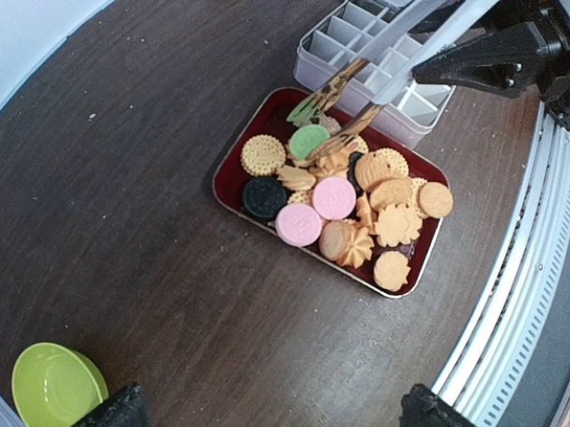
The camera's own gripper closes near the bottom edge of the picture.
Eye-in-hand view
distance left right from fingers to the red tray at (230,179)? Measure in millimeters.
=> Left: 48 mm
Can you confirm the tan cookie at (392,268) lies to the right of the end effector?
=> Yes
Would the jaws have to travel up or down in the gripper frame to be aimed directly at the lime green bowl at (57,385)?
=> Down
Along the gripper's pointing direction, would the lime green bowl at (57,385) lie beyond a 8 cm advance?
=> Yes
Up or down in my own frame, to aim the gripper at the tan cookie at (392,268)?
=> Down
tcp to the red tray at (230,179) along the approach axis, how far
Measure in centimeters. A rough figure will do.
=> About 27 cm
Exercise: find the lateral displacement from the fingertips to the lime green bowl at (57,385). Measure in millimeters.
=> Left: 234 mm
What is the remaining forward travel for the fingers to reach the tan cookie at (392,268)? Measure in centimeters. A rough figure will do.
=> About 21 cm
